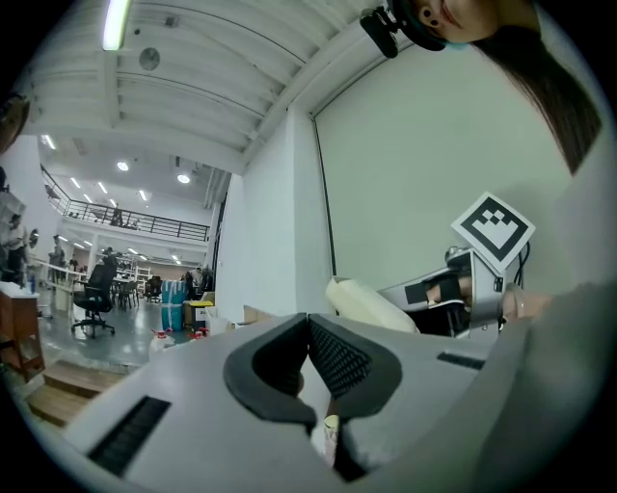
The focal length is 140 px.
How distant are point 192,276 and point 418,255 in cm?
574.6

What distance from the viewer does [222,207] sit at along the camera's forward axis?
5620mm

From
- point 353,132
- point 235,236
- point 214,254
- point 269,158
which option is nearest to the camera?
point 353,132

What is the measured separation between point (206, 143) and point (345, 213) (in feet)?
6.648

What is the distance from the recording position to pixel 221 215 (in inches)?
216.93

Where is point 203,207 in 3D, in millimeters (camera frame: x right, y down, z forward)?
(-4686, -1647, 5633)

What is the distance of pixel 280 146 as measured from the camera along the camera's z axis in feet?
3.652

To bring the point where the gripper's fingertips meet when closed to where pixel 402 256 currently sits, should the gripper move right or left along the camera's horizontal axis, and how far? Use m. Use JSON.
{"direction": "right", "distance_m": 0.357}

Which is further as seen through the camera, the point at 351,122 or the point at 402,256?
the point at 351,122

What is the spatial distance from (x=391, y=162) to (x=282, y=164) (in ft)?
2.380

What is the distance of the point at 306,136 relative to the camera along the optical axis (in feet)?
3.098

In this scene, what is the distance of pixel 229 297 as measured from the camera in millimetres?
1462

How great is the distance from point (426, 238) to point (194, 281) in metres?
5.786

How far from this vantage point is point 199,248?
529.3cm

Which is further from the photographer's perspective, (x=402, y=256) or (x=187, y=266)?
(x=187, y=266)

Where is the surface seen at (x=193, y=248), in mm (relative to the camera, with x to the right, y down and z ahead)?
(-4759, 207, 5121)

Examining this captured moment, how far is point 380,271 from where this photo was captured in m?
0.560

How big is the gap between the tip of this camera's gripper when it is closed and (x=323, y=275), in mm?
614

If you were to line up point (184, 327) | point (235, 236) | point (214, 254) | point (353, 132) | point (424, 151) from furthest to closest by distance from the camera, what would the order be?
point (214, 254) → point (184, 327) → point (235, 236) → point (353, 132) → point (424, 151)

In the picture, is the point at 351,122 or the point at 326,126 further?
the point at 326,126

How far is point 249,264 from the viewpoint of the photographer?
1.104 meters

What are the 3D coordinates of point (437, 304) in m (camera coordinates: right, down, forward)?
(0.111, 0.053, 0.095)

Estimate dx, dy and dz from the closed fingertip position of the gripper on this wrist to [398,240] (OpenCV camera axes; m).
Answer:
(0.353, -0.068, 0.414)

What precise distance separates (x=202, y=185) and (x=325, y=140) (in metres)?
6.161

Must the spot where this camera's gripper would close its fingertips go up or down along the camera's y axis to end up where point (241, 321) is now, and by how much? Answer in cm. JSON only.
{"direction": "down", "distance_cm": 60.8}

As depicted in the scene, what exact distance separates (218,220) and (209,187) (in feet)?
4.720

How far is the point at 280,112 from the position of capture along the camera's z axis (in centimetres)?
121.1
